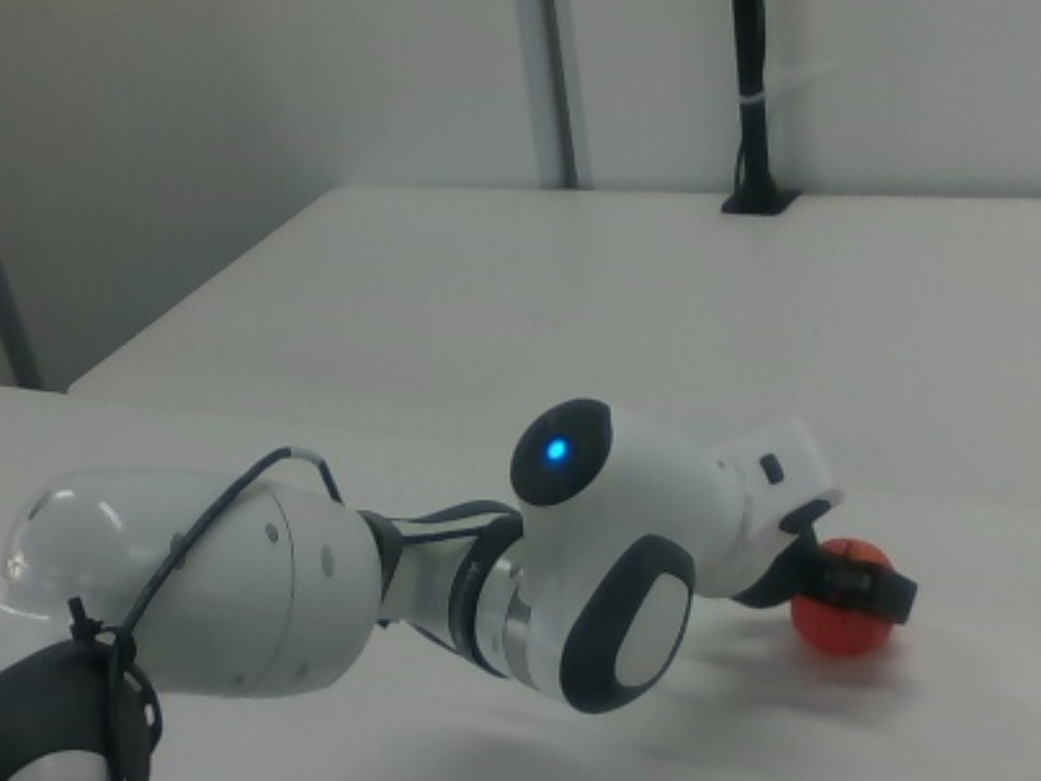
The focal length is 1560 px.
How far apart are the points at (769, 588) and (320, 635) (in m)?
0.380
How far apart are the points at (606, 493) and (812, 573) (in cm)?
21.8
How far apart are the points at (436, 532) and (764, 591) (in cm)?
22.0
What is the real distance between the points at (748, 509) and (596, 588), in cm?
12.6
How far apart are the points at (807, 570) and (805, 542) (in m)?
0.020
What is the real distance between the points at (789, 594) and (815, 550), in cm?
3.3
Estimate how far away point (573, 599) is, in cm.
88.6
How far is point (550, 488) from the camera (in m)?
0.876
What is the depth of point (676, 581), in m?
0.901
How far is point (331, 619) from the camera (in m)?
0.738
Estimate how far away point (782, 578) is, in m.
1.002
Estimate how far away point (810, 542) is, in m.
1.013
